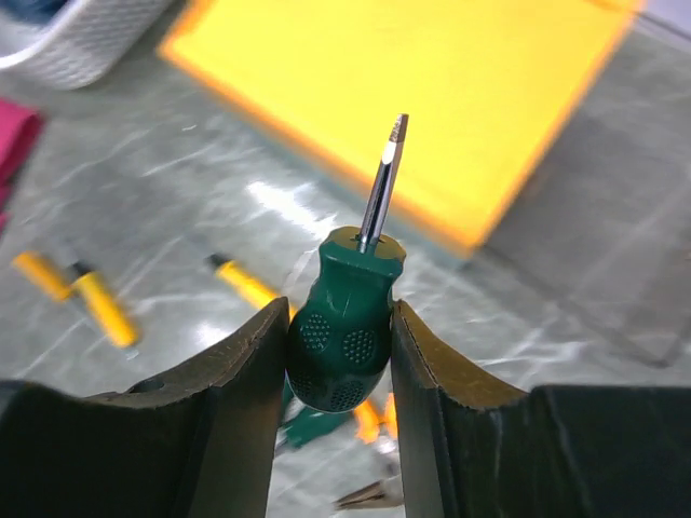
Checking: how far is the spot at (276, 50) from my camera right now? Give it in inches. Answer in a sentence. Along the camera's viewing axis, the spot at (276, 50) is 10.1 inches out.
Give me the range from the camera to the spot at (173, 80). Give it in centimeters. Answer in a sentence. The spot at (173, 80) is at a depth of 43.7 centimeters.
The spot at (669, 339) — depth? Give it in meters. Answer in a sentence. The spot at (669, 339) lies at roughly 0.330 meters from the camera.
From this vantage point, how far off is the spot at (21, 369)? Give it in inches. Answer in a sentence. The depth of the spot at (21, 369) is 16.7 inches.
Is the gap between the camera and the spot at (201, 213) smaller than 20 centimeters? no
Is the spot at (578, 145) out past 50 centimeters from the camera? no
